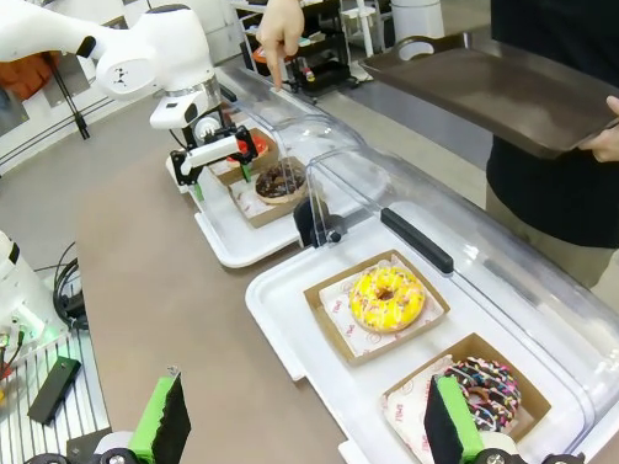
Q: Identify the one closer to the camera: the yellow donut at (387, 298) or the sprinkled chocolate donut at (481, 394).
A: The sprinkled chocolate donut is closest.
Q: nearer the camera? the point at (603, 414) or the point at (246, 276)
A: The point at (603, 414) is closest.
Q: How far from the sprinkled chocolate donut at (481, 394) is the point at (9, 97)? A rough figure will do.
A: Around 411 centimeters, point to point.
